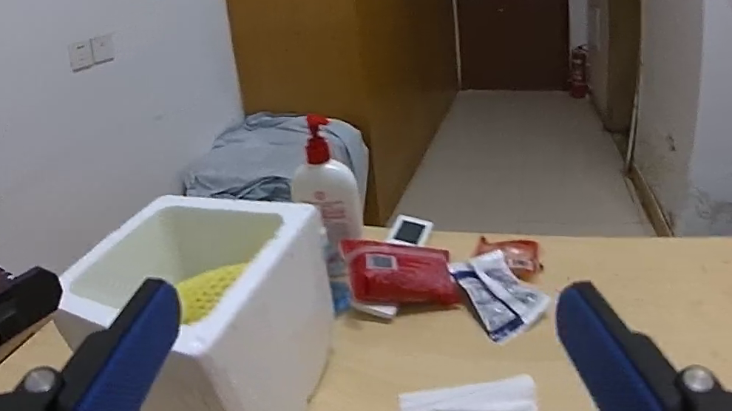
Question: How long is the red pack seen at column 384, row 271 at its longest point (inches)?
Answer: 4

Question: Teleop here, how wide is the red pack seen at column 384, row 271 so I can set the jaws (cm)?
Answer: 6

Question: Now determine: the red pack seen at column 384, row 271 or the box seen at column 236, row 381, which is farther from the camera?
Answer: red pack

